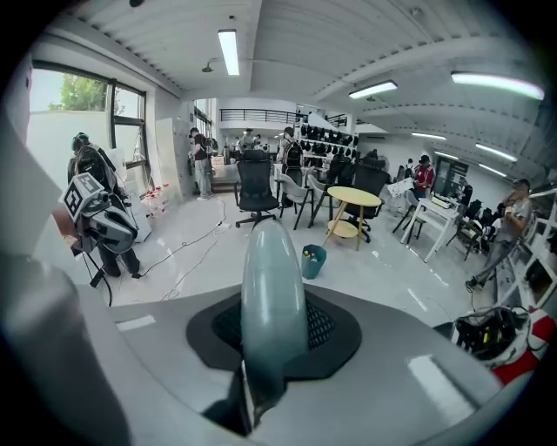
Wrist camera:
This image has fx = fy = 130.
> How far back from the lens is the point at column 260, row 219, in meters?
1.816
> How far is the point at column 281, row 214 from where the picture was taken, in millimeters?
2211
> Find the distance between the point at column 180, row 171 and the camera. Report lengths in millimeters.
2362
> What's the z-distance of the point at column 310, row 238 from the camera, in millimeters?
1756
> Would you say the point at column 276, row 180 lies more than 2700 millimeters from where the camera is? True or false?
false
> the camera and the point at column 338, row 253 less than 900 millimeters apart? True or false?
false
